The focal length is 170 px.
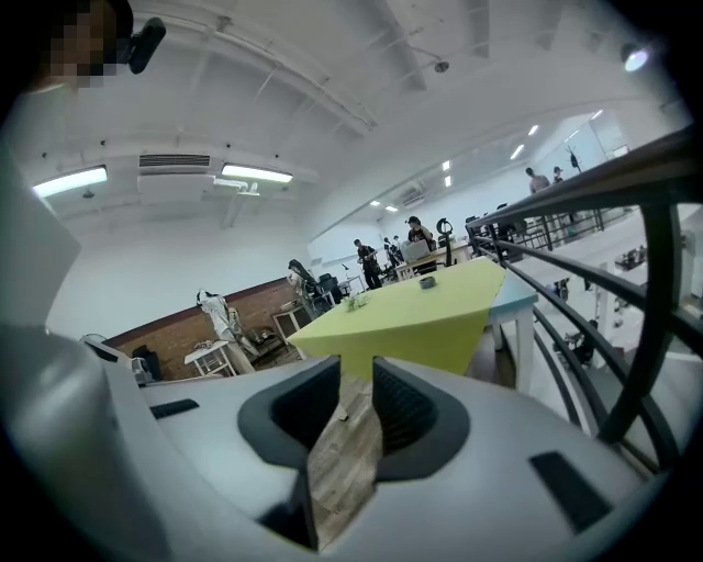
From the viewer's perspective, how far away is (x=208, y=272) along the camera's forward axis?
98.95 inches

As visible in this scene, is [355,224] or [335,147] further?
[355,224]

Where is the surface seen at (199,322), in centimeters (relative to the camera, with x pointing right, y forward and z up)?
(-258.1, 217.5, -73.1)

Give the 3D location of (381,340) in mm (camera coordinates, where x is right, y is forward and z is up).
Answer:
(111, 603, -235)

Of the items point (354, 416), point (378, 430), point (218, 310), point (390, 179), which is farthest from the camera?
point (390, 179)

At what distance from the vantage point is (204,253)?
99.14 inches

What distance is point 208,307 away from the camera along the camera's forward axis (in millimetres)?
1884

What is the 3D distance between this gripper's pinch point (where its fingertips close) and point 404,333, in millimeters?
496

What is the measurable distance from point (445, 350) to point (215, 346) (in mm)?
2421

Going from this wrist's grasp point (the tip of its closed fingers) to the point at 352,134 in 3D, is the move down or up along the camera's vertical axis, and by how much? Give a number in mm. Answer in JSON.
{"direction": "up", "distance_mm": 2838}

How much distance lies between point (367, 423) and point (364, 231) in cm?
578.9

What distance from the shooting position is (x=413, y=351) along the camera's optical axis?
0.55 m

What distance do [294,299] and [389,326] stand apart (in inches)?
139.94

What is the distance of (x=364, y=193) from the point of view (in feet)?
10.10

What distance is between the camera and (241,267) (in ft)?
9.89

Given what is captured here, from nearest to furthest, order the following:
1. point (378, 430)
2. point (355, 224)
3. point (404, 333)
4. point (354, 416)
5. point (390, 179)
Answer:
point (404, 333) → point (378, 430) → point (354, 416) → point (390, 179) → point (355, 224)

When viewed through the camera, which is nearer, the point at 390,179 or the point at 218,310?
the point at 218,310

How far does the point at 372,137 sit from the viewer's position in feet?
8.56

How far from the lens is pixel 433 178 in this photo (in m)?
4.89

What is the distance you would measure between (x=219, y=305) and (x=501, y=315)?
282.6 centimetres

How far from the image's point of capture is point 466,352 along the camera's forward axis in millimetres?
448

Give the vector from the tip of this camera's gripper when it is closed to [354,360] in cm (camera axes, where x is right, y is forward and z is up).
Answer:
(1.6, 60.2, -31.7)

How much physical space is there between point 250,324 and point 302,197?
10.658 ft

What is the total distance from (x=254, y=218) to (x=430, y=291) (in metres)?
4.00

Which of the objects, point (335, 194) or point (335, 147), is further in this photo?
point (335, 194)

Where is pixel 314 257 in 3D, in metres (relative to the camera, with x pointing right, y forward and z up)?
(-1.029, 4.465, 0.592)

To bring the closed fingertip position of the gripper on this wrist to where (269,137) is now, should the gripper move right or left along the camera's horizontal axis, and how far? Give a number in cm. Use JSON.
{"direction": "left", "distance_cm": 128.7}
